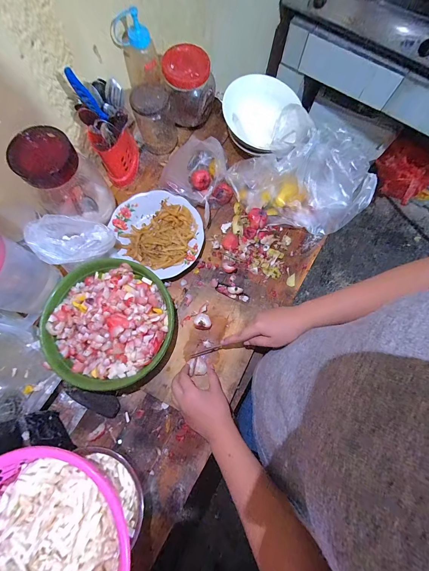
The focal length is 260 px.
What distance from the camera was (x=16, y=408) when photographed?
49.4 centimetres

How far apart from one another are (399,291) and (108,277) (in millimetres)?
498

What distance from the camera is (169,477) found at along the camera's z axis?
48.8 centimetres

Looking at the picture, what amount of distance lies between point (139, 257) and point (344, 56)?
1201mm

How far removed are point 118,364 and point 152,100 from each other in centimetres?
55.3

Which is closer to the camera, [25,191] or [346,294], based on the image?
[346,294]

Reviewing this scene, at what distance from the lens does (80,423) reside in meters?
0.512

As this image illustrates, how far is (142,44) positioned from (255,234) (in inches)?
18.39

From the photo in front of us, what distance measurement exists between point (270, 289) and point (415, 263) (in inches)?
10.59

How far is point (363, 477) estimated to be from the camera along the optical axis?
0.590 ft

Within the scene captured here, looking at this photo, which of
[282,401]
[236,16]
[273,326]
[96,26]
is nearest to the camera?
[282,401]

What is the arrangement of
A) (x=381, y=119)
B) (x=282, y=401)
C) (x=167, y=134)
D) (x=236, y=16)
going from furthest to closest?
1. (x=381, y=119)
2. (x=236, y=16)
3. (x=167, y=134)
4. (x=282, y=401)

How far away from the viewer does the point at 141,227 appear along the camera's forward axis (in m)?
0.610

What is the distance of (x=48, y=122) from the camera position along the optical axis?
517 millimetres

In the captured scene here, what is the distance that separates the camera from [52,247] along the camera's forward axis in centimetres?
48.5

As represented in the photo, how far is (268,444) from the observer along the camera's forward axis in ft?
1.228

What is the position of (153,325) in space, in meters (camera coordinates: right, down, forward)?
(-0.116, 0.076, 0.487)

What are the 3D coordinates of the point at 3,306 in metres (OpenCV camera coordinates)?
(-0.394, 0.040, 0.479)

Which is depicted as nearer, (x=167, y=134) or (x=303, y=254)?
(x=303, y=254)

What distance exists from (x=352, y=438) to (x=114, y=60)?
783 millimetres

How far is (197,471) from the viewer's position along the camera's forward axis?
488 millimetres

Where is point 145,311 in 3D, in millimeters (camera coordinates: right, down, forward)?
(-128, 49, 479)
